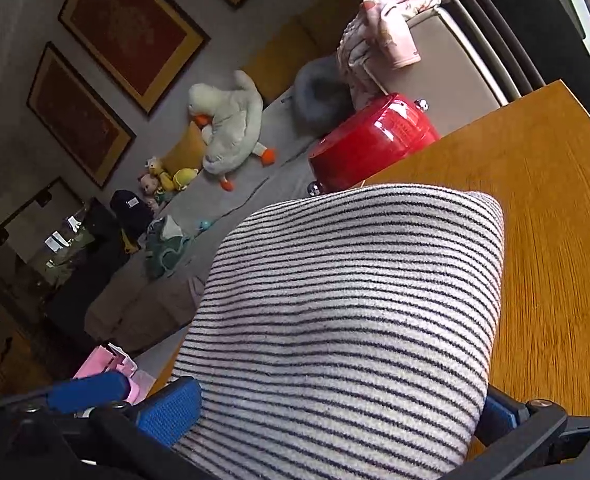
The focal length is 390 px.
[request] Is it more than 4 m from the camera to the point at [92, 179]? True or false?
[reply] False
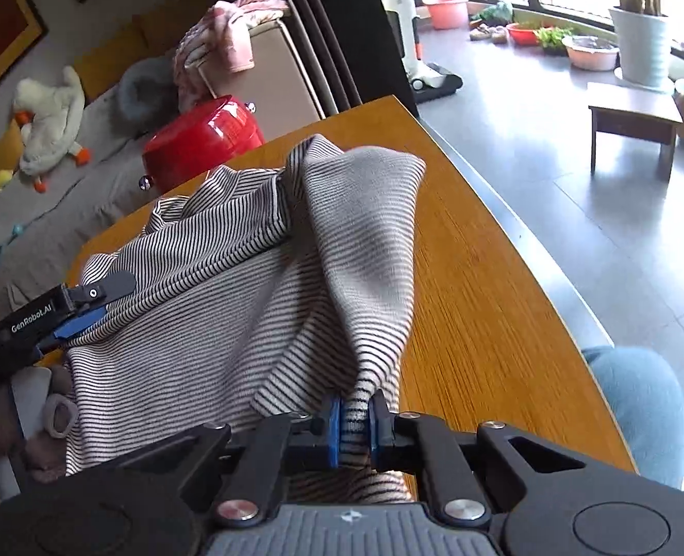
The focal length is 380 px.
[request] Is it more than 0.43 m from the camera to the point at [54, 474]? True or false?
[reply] False
